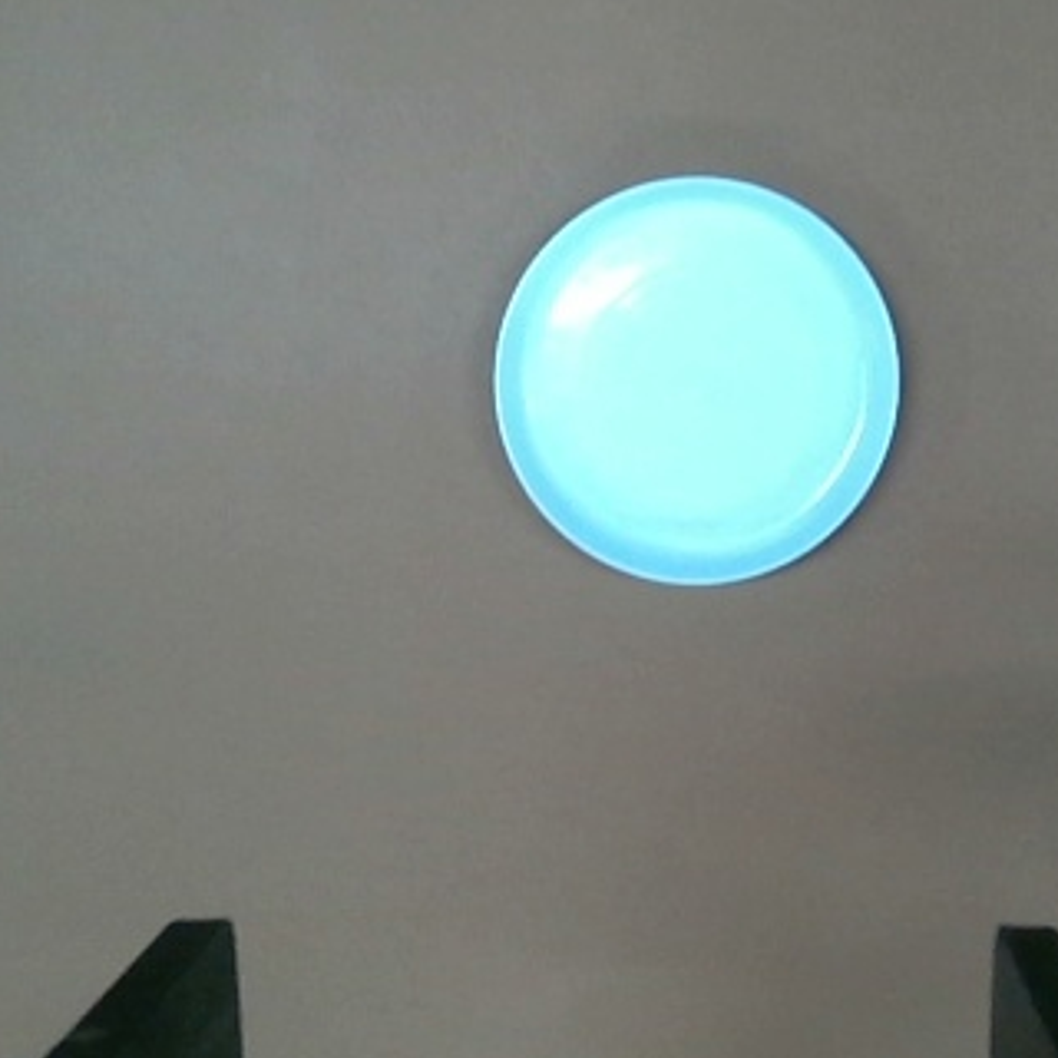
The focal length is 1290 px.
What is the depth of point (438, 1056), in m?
0.652
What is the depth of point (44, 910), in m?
0.655
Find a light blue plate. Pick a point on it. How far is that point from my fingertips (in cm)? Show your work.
Where the fingertips would meet: pixel (614, 998), depth ≈ 16.4 cm
Light blue plate: pixel (695, 368), depth ≈ 59.8 cm
Ahead = object depth - fingertip depth = 59.8 - 16.4 = 43.4 cm
Right of the fingertips ≈ 1.1 cm
Down from the fingertips ≈ -13.0 cm
Distance = √(ahead² + right² + down²) = √(43.4² + 1.1² + (-13.0)²) = 45.3 cm
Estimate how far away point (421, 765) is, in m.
0.635
